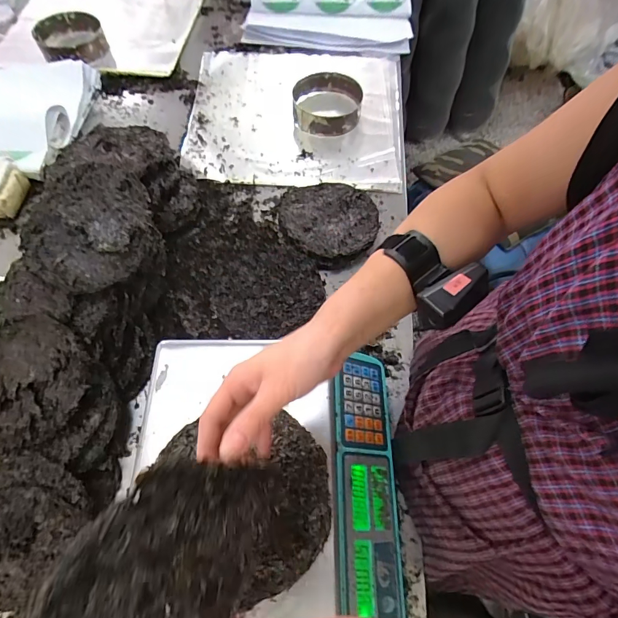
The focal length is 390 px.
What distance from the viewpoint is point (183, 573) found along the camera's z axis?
22.7cm

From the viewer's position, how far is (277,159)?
0.90 meters

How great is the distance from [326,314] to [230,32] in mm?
1246

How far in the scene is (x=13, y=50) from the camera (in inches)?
41.32

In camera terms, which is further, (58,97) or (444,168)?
(444,168)

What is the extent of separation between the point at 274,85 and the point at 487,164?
2.832 ft

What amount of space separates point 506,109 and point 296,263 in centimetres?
214.5

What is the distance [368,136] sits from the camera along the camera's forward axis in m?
0.94

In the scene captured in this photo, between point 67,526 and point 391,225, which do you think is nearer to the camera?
point 67,526

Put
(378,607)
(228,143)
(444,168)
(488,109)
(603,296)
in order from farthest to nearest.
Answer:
1. (488,109)
2. (444,168)
3. (228,143)
4. (378,607)
5. (603,296)

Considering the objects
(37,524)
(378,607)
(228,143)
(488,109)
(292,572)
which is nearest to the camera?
(292,572)

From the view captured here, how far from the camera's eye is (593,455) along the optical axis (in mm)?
241

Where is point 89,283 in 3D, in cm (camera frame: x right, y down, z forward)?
(-33.0, -3.8, 58.1)

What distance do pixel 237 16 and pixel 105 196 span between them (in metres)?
0.98

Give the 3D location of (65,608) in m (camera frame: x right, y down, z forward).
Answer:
(-0.116, 0.142, 0.183)

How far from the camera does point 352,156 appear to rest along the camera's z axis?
2.983 ft

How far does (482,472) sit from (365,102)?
91.6cm

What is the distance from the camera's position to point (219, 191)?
33.31 inches

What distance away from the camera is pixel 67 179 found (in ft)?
2.23

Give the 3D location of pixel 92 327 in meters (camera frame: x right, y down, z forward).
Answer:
(-0.329, 0.028, 0.586)

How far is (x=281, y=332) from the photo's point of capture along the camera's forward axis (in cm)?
68.1

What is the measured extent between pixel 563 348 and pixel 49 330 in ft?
2.06

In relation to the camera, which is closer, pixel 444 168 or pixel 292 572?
pixel 292 572
